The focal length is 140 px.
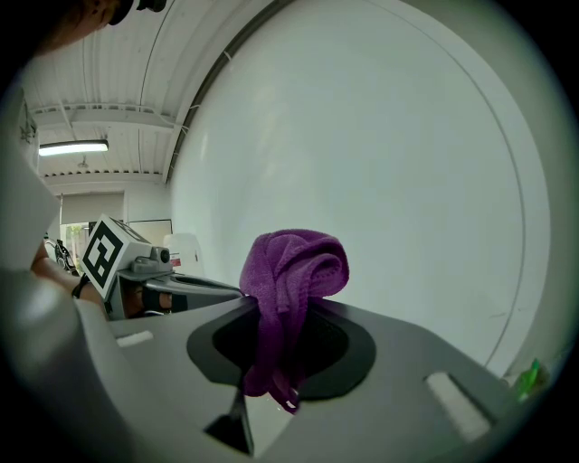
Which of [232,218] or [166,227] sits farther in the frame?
[166,227]

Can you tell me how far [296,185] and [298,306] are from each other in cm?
33.0

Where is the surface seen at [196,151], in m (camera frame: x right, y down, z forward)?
(-0.818, -0.690, 0.972)

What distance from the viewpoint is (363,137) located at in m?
0.239

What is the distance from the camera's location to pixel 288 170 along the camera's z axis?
373 millimetres

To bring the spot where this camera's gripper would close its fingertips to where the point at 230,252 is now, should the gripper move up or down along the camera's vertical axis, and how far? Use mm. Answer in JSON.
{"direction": "down", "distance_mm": 62}

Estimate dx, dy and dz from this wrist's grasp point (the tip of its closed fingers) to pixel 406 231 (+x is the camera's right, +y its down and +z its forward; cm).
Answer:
(22.8, -5.0, 10.6)

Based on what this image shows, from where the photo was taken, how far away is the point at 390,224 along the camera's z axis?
23.1 cm

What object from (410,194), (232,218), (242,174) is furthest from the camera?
(232,218)

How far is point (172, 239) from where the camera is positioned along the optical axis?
93.7 cm

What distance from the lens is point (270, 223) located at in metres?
0.438

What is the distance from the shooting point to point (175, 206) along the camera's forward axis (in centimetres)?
193.6

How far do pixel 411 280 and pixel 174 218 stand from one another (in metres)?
3.061

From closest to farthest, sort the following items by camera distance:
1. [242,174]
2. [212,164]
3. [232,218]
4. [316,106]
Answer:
[316,106] → [242,174] → [232,218] → [212,164]

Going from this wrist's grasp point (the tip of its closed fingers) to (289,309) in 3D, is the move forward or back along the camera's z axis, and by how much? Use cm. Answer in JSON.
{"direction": "back", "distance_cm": 2.9}

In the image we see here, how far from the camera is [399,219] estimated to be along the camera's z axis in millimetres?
219

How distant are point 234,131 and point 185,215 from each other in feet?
4.144

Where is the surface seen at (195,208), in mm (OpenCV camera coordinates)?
(-777, -176, 999)

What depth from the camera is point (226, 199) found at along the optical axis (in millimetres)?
619

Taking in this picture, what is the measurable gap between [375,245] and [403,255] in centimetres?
5.8

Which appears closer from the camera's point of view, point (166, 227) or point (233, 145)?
point (233, 145)

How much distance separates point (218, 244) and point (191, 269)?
22.78 inches

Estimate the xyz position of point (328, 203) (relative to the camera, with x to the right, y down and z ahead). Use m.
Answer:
(0.092, -0.060, 0.309)

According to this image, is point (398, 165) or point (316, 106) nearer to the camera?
point (398, 165)

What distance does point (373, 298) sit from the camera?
258 mm

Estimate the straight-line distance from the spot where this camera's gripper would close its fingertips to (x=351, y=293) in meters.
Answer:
0.258

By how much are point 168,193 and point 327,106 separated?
3.841 m
